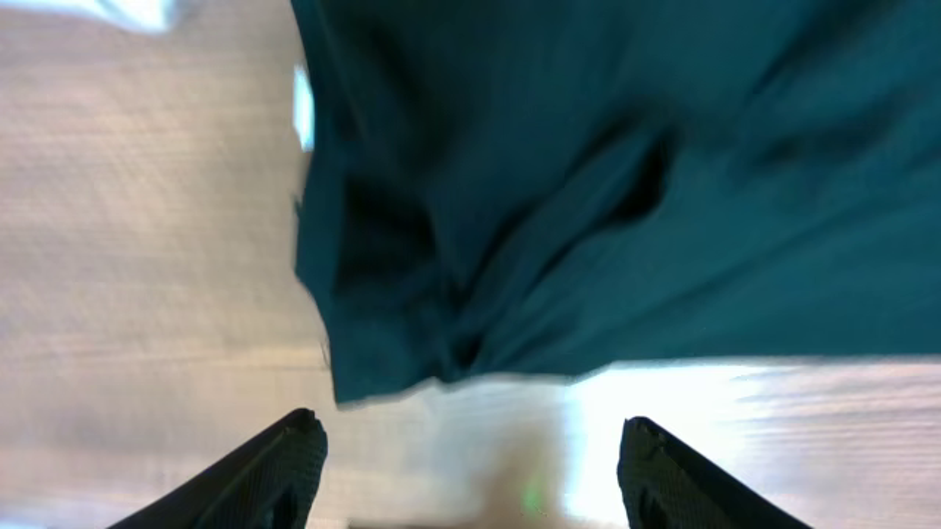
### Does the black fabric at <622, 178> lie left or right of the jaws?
right

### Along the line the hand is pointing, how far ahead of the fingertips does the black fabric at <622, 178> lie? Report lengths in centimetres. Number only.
13.8

